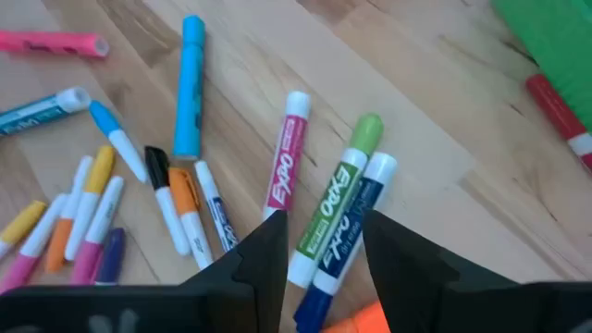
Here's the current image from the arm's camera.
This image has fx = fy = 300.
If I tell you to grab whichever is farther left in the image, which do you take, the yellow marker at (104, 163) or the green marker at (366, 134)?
the yellow marker
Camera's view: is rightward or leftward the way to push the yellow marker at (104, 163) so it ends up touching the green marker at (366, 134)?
rightward
